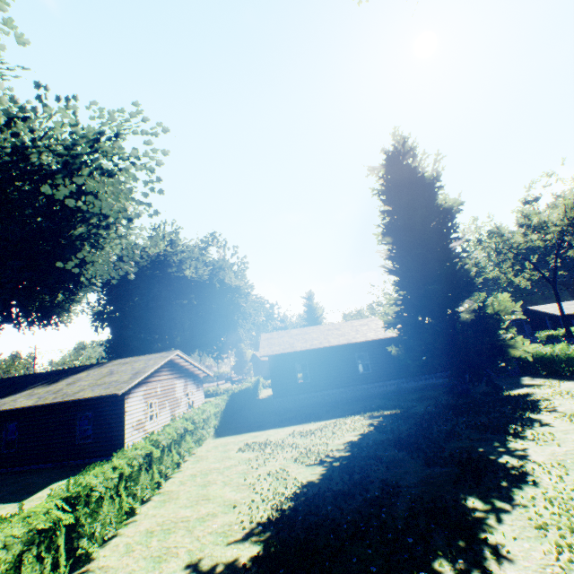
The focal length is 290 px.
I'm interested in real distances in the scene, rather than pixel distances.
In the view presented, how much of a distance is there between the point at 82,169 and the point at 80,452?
50.2 feet

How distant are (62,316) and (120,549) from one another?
13974mm

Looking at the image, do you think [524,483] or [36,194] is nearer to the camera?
[524,483]

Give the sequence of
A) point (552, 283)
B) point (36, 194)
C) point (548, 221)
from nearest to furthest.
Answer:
point (36, 194) → point (548, 221) → point (552, 283)

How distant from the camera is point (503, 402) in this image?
1583 centimetres

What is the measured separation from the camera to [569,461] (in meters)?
8.33

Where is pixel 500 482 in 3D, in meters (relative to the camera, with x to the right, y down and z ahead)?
(5.77, 5.28, 7.74)

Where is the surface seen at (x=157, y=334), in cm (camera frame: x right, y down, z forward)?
(-1626, 591, 3600)

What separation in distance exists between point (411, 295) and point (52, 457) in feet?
80.6

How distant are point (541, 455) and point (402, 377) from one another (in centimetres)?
1434

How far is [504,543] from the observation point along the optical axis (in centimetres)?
550

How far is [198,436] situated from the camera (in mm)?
15625

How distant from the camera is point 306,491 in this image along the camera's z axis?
8.88 meters

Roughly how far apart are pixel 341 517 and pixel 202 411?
1202 cm

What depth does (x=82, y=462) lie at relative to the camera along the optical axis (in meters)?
16.1

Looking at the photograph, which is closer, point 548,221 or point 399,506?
point 399,506

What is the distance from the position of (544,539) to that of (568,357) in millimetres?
19599

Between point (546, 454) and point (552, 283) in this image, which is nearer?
point (546, 454)

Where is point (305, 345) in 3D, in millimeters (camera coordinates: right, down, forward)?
(1479, 4727, 23094)

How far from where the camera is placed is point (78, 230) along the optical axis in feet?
43.2

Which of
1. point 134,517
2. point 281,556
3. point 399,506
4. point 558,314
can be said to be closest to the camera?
point 281,556

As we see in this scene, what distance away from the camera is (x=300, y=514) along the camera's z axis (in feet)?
25.2

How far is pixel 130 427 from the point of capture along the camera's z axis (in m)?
16.6
